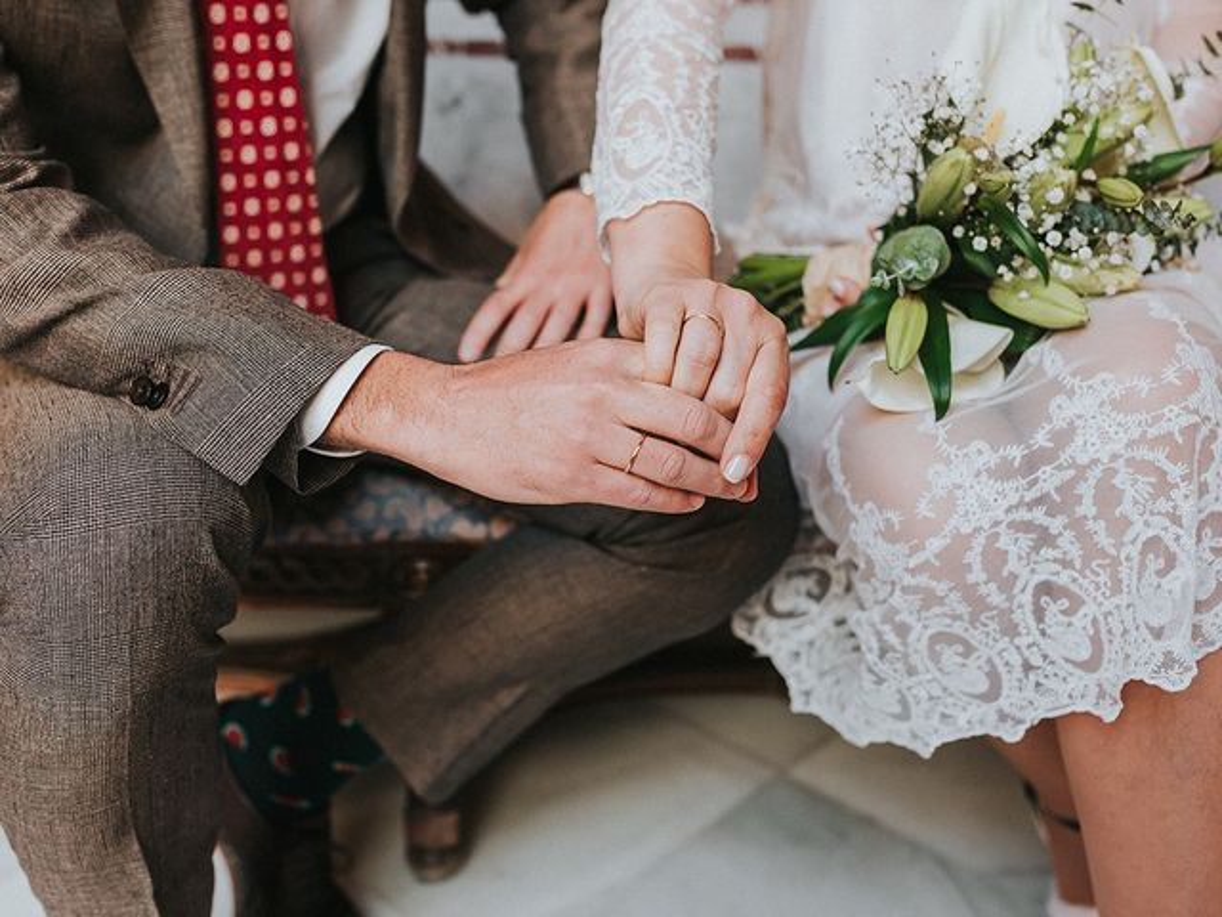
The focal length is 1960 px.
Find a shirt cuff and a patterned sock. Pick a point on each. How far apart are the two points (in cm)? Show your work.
Shirt cuff: at (335, 400), depth ≈ 114.5 cm
Patterned sock: at (294, 747), depth ≈ 142.1 cm
Difference in the image plane ≈ 25.3 cm
Depth difference = 142.1 − 114.5 = 27.6 cm
Distance = √(difference in the image plane² + depth difference²) = √(25.3² + 27.6²) = 37.4 cm
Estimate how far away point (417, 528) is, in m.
1.36
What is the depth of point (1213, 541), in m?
1.12
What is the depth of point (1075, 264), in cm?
120.2
